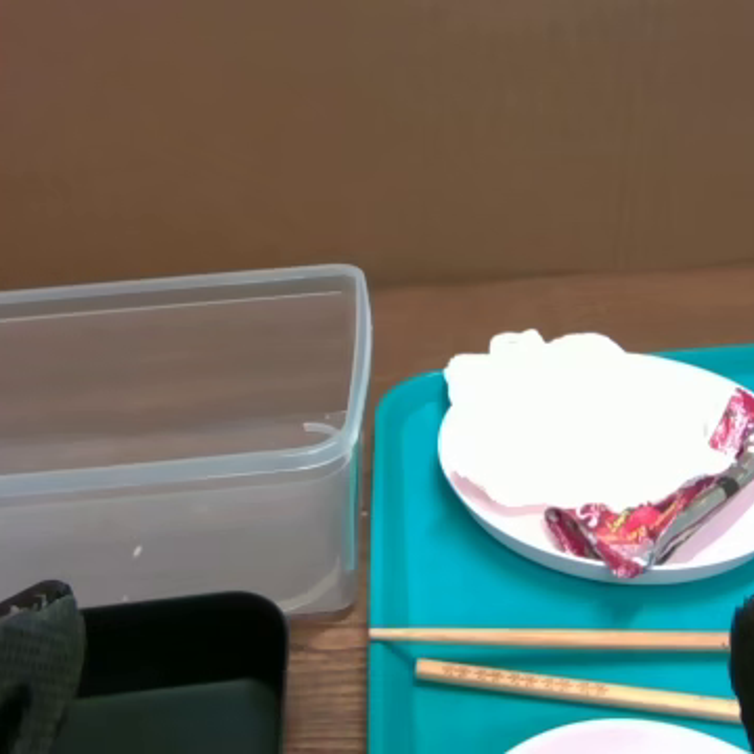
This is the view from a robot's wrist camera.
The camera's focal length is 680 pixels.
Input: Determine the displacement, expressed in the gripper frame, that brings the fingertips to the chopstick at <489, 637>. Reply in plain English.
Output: Measured from the fingertips in the tool frame, the chopstick at <489, 637> lies 3.2 cm right, 14.1 cm down and 12.8 cm forward.
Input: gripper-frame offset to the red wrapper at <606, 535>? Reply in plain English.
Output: Move 8.6 cm right, 12.0 cm down and 16.6 cm forward.
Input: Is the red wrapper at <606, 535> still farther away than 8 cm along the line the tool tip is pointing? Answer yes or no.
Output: yes
